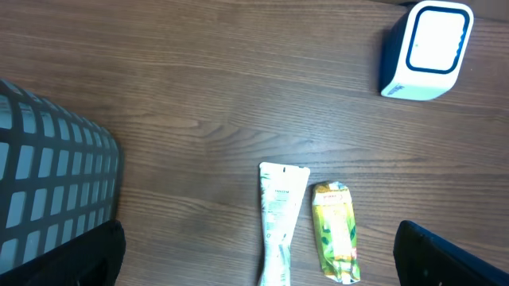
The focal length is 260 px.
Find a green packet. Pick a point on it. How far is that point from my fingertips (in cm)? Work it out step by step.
Where the fingertips would meet: at (253, 235), depth ≈ 9.5 cm
Green packet: at (332, 209), depth ≈ 36.7 cm
Ahead = object depth − fingertip depth = 36.7 − 9.5 = 27.2 cm
Right of the fingertips ≈ 11.0 cm
Down from the fingertips ≈ 5.9 cm
Straight-line distance = √(ahead² + right² + down²) = √(27.2² + 11.0² + 5.9²) = 29.9 cm
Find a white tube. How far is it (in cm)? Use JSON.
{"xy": [283, 178], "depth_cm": 39.4}
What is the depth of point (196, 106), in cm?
42.1
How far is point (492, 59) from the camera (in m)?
0.43
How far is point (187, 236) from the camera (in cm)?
40.2
